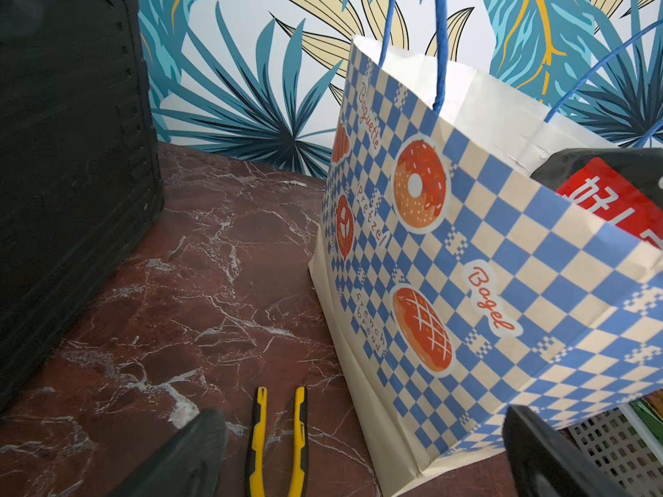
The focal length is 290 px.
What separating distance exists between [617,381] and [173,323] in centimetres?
37.3

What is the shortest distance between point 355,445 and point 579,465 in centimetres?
26.0

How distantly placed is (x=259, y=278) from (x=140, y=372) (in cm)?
15.5

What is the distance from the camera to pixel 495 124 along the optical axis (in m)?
0.301

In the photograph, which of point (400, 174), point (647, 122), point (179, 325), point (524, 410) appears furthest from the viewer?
point (647, 122)

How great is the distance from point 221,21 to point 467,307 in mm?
576

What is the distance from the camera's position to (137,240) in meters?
0.383

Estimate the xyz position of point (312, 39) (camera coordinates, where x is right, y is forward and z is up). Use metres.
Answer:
(-0.030, 0.515, 0.337)

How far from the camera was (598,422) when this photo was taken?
0.915 feet

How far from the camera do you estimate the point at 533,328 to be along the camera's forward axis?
0.368 ft

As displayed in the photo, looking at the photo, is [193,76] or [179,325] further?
[193,76]

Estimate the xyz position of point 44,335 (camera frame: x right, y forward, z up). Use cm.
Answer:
(-23.4, 26.9, -6.8)

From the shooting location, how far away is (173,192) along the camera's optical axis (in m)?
0.493

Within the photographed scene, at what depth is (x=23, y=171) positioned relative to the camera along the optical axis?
0.222 metres

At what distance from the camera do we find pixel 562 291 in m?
0.100

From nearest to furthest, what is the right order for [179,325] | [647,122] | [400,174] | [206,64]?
[400,174]
[179,325]
[206,64]
[647,122]

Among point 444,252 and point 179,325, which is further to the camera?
point 179,325

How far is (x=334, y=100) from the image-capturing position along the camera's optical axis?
573 mm

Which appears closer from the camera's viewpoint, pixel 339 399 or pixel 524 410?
pixel 524 410

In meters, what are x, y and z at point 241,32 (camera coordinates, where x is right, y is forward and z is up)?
(-0.146, 0.512, 0.337)

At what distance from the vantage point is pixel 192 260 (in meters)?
0.405

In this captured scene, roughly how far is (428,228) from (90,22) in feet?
0.976

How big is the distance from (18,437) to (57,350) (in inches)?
2.69
